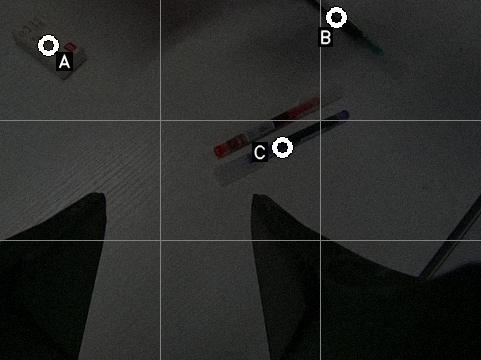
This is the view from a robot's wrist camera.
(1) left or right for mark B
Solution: right
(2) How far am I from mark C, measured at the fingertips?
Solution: 212 mm
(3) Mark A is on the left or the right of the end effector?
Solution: left
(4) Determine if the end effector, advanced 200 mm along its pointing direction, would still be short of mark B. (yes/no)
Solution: yes
